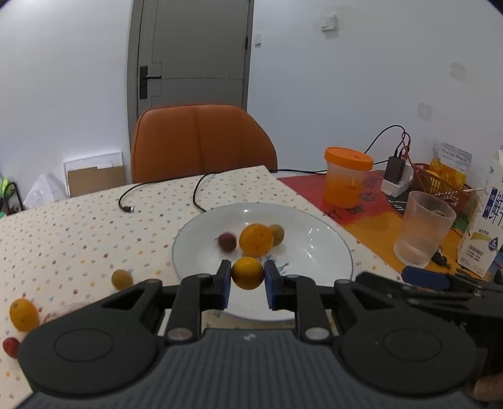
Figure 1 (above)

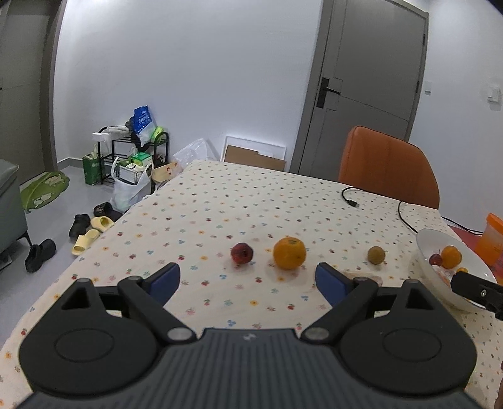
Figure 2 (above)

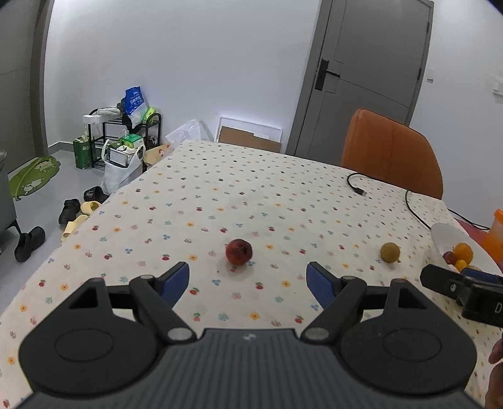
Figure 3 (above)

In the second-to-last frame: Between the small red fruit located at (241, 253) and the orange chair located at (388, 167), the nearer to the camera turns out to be the small red fruit.
